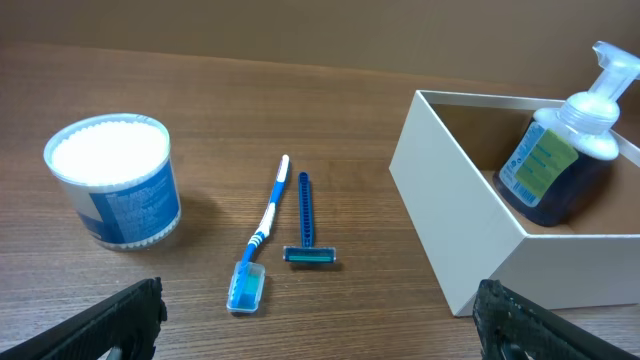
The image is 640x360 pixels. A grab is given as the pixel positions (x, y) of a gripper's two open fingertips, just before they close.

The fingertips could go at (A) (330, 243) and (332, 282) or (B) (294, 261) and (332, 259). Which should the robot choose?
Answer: A

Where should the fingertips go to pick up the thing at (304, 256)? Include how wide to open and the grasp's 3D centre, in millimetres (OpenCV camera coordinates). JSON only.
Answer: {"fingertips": [[309, 245], [309, 277]], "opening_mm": 32, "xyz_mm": [-9, 68, 276]}

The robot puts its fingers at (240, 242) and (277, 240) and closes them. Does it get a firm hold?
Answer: Yes

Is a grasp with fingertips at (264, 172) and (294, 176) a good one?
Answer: No

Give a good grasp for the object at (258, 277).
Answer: [[250, 219], [284, 224]]

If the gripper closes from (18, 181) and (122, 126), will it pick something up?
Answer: No

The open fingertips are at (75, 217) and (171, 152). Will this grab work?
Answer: Yes

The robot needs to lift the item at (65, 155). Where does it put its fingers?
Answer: [[55, 196], [180, 162]]

